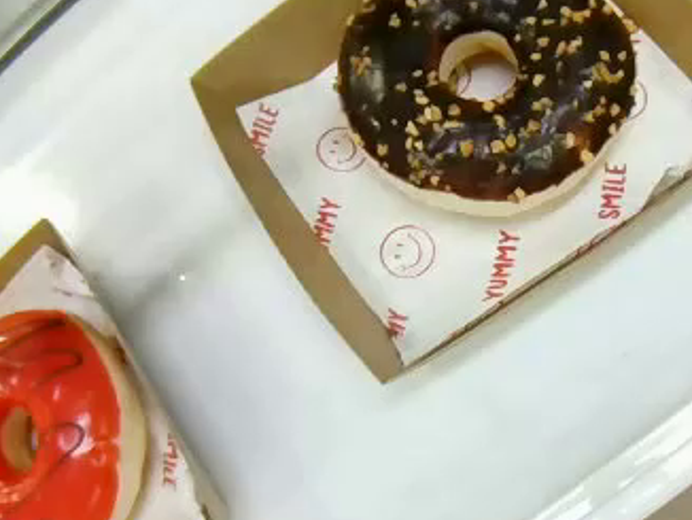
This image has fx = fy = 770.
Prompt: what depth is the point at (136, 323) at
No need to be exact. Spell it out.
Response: Eleven inches

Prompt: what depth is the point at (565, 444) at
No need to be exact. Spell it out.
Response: Nine inches

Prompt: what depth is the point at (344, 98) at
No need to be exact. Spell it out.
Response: Nine inches

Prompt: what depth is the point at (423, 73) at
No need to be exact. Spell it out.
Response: Nine inches

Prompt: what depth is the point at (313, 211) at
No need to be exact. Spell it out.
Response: Ten inches

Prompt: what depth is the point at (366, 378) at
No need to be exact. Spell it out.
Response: Ten inches

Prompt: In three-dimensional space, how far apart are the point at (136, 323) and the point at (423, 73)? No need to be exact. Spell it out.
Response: Five inches

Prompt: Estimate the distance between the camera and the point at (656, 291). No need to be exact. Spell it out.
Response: Nine inches

